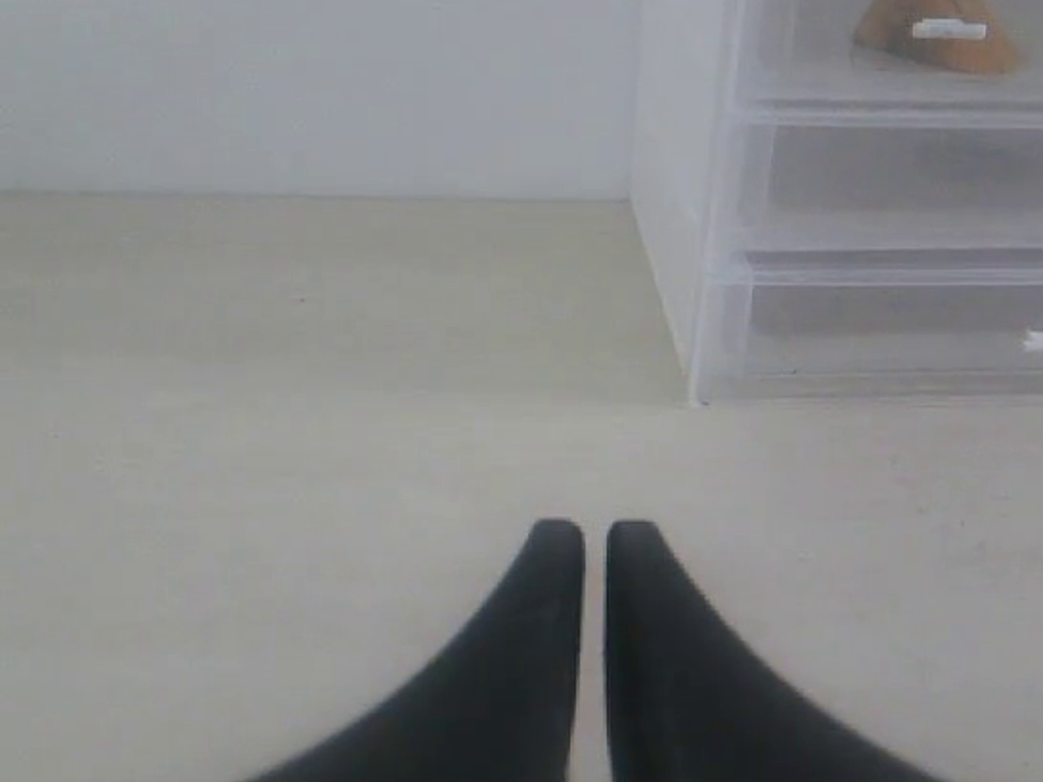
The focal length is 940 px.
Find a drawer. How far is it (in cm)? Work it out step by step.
Pixel: (818, 186)
Opposite edges: (978, 131), (979, 244)
Size in pixels = √((979 − 978)² + (244 − 131)²) = 113 px
True size ≈ 5.5 cm
Distance = focal length × true size ÷ size in pixels = 940 × 5.5 ÷ 113 = 45.8 cm
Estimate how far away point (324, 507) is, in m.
0.403
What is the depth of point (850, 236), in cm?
44.9
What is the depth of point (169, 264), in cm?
57.7
